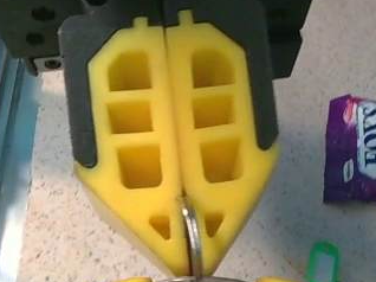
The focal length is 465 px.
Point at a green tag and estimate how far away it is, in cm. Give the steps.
Position in the image: (323, 264)
Endpoints: (309, 263), (337, 268)
Apparent span = sqrt((337 - 309)^2 + (268 - 263)^2) = 28 px
Actual span: about 2.2 cm
Distance = focal length * actual span / apparent span = 465 * 2.2 / 28 = 36.5 cm
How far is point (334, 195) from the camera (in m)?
0.407
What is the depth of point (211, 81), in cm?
12.5
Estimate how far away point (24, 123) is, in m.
0.440
